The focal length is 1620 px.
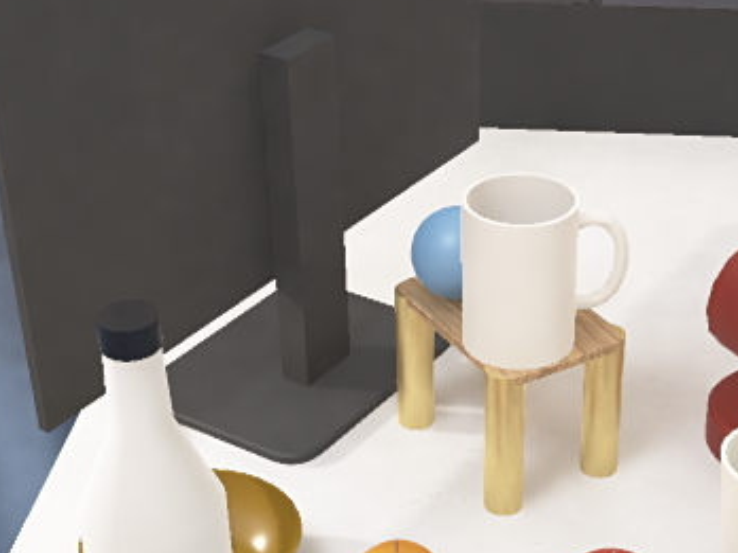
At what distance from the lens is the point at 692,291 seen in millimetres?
1382

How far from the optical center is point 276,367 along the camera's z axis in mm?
1281

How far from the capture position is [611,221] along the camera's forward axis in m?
1.065

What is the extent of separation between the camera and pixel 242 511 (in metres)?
1.105

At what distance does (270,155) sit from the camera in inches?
46.10

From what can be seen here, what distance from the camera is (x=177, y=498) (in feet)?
2.680

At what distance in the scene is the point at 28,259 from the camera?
1005 mm

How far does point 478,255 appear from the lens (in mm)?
1046
